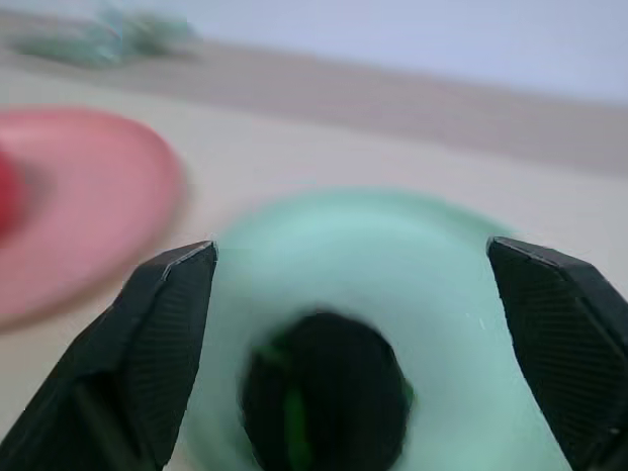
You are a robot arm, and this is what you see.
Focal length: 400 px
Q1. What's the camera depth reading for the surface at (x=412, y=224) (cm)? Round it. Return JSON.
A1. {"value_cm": 24}

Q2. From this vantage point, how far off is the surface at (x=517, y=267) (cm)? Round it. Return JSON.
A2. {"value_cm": 9}

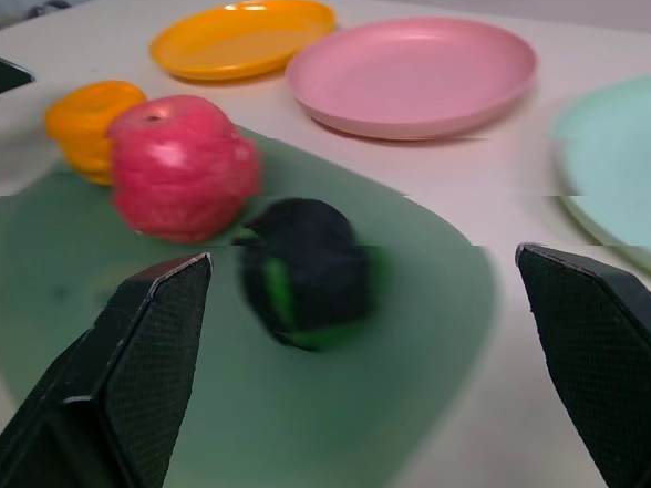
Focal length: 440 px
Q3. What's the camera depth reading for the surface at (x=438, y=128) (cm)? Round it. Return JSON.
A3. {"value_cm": 29}

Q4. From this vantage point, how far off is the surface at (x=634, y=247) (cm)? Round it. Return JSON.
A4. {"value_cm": 20}

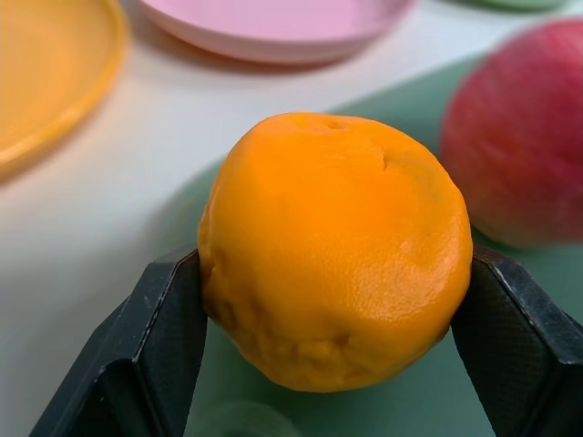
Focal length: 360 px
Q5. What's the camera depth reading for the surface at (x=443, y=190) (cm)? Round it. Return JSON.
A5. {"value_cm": 8}

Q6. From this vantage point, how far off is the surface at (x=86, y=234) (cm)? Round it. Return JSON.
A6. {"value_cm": 14}

